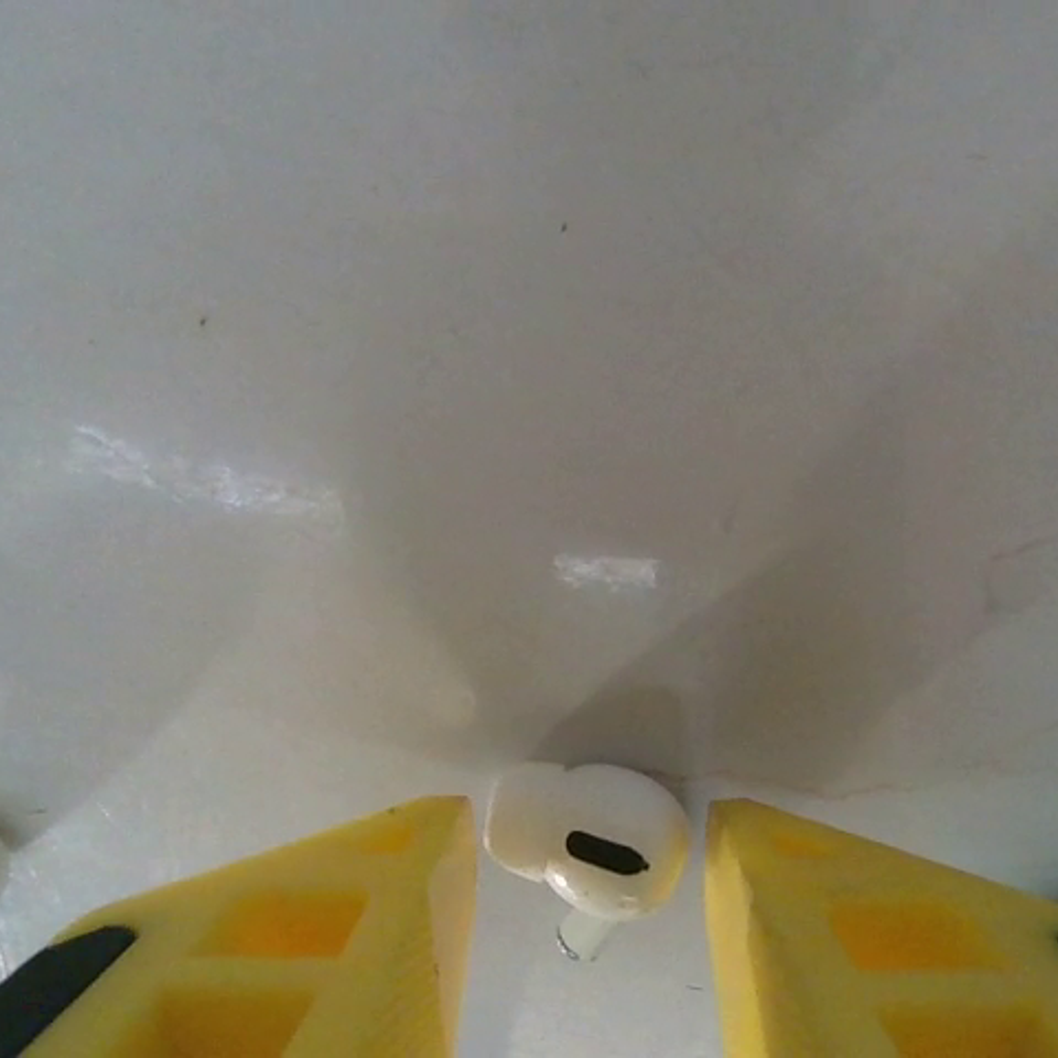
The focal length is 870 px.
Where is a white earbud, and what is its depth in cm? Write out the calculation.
Position in the image: (587, 845)
Opposite edges: (533, 762), (649, 912)
Apparent span = √((649 − 533)² + (912 − 762)²) = 190 px
True span ≈ 2.0 cm
Distance = focal length × true span / apparent span = 870 × 2.0 / 190 = 9.2 cm
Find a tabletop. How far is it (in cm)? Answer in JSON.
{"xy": [583, 331], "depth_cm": 7.2}
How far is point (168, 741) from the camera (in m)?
0.101
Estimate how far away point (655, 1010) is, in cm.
12.3
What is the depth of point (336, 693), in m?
0.095
